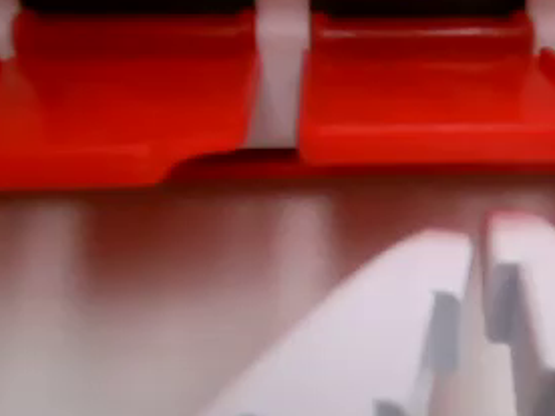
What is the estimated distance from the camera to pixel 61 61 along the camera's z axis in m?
0.078

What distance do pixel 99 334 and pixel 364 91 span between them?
5.0cm

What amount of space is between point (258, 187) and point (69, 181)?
0.146ft

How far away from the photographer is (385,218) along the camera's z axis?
93mm

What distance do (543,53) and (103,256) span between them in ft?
0.197

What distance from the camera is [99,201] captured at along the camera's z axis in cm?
9.7

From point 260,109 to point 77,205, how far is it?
3.0cm

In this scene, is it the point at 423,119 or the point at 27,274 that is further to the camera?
the point at 27,274

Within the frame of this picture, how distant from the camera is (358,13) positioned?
0.272ft

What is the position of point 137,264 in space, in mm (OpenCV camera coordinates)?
(-17, 7, 94)

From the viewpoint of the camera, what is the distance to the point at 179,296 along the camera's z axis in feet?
0.304

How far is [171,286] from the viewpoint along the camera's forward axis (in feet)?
0.306

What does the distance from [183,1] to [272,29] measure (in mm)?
13

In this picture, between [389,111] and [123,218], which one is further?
[123,218]

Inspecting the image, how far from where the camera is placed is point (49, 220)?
3.82 inches

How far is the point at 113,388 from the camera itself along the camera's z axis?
91 millimetres

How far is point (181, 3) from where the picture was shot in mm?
85

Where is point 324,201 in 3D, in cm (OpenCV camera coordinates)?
(0.6, -0.1, 9.5)

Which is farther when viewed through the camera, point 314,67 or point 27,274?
point 27,274

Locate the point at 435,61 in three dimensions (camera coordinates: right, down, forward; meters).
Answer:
(0.017, -0.016, 0.073)
